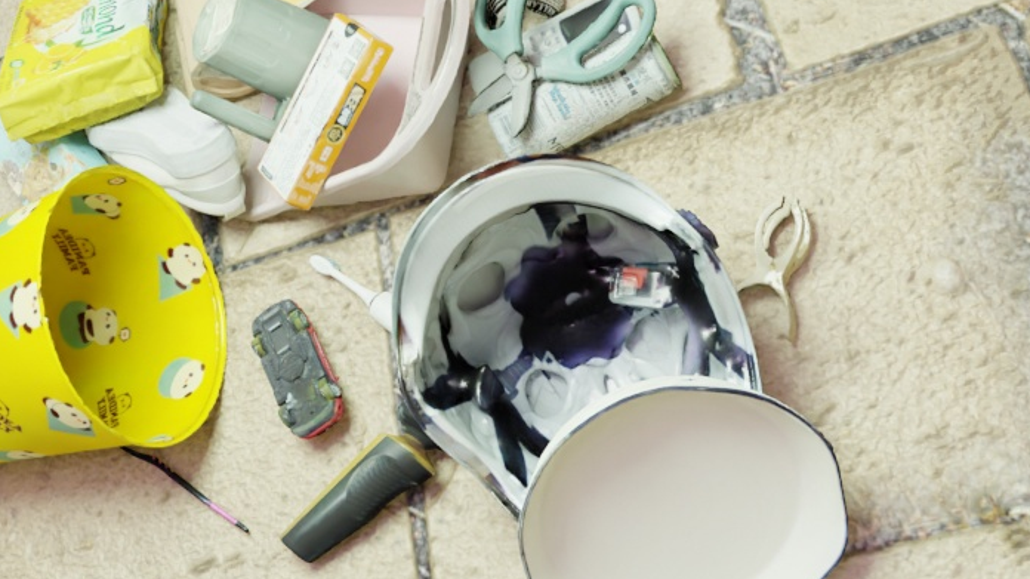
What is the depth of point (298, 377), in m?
1.077
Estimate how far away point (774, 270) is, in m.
0.948
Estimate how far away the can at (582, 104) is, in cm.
107.6
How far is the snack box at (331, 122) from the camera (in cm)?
112.0
